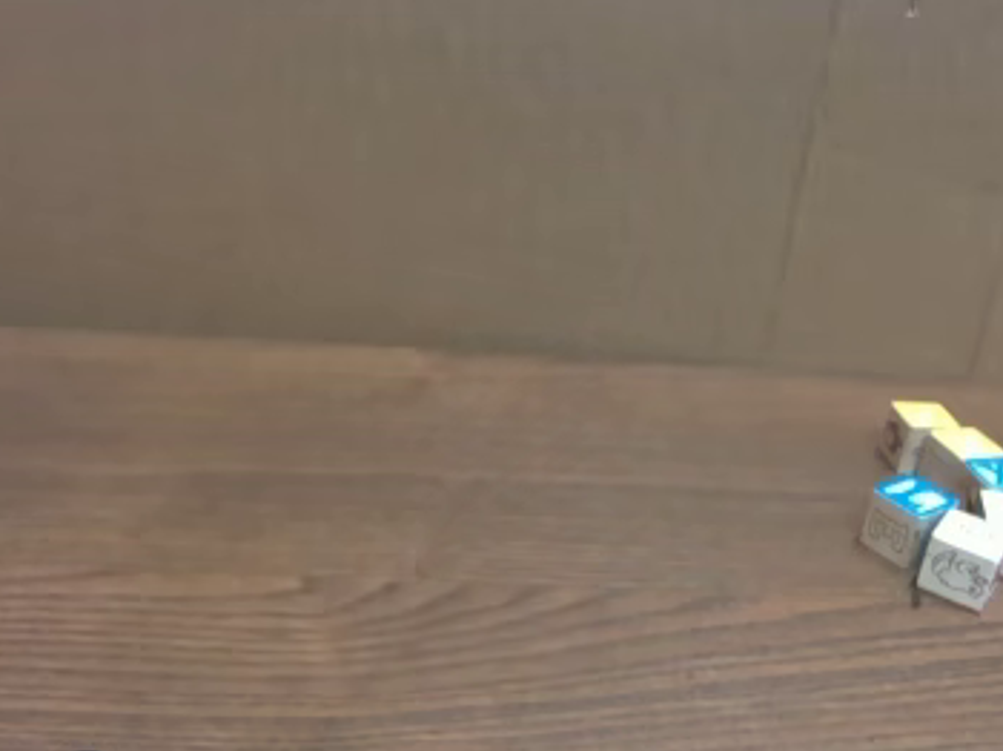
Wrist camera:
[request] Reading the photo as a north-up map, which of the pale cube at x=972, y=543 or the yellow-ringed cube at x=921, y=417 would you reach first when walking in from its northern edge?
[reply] the yellow-ringed cube
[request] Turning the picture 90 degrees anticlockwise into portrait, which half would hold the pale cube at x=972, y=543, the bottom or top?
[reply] top
